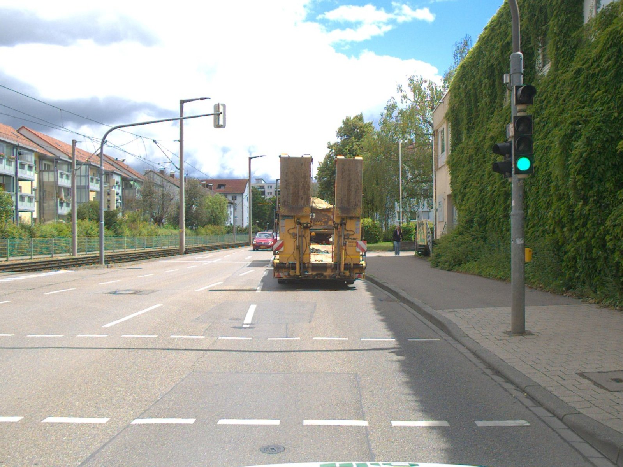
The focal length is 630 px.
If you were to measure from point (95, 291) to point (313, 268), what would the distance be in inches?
226

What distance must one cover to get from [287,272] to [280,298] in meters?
1.71

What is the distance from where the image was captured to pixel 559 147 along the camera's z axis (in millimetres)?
13250

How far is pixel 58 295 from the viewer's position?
15.7 metres

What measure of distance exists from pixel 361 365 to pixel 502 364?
1.68 metres

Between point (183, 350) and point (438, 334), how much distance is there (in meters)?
3.92

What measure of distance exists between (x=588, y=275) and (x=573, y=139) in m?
2.73

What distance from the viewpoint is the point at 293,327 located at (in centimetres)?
1052

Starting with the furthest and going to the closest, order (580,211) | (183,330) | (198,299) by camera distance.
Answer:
1. (198,299)
2. (580,211)
3. (183,330)

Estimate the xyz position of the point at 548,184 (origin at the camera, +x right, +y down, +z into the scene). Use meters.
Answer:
(5.90, -1.17, 15.46)

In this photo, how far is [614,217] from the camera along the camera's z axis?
11.4m

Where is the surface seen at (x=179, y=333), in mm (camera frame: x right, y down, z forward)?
(-2047, 1486, 9880)

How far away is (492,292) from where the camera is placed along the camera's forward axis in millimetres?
14514

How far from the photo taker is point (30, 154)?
54938mm

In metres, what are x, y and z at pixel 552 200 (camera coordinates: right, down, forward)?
(5.92, -0.78, 15.20)

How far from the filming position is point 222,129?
2733 centimetres

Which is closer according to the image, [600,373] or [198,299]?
[600,373]

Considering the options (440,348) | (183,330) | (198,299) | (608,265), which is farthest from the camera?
(198,299)

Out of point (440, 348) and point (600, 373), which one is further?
point (440, 348)

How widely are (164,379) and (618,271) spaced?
8.79 m

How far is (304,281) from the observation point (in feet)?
55.1

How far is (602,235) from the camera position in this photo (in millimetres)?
11957

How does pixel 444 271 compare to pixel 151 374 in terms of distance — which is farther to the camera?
pixel 444 271
